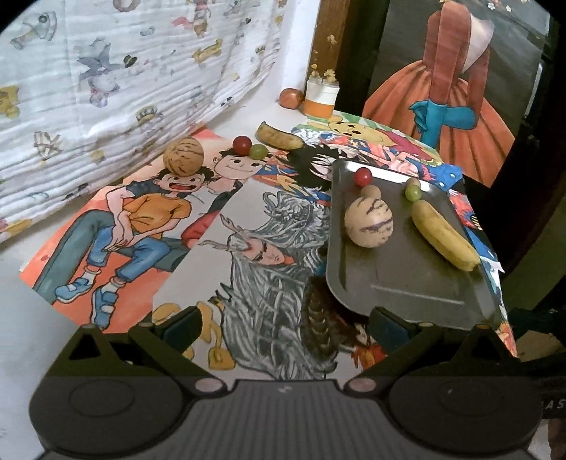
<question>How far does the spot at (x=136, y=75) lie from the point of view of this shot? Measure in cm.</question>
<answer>20.6 centimeters.</answer>
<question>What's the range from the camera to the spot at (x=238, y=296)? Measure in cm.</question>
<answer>19.2 centimeters.</answer>
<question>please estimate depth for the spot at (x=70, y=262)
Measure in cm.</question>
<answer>18.2 centimeters.</answer>
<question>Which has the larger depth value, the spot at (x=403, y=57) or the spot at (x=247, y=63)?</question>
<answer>The spot at (x=403, y=57).</answer>
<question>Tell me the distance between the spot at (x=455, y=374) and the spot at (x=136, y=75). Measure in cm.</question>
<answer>33.9 centimeters.</answer>
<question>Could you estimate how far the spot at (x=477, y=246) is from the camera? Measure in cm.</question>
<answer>30.9 centimeters.</answer>
